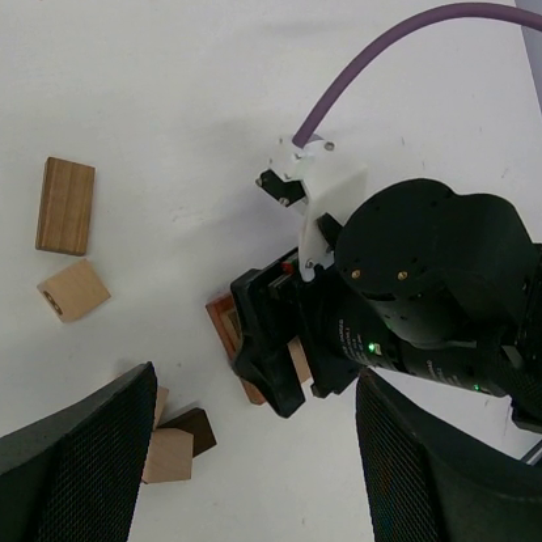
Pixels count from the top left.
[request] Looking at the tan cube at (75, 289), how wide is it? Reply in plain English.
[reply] Roughly 34 mm.
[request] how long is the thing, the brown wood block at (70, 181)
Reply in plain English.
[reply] Probably 59 mm.
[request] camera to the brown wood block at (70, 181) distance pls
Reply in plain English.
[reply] It's roughly 333 mm from the lens.
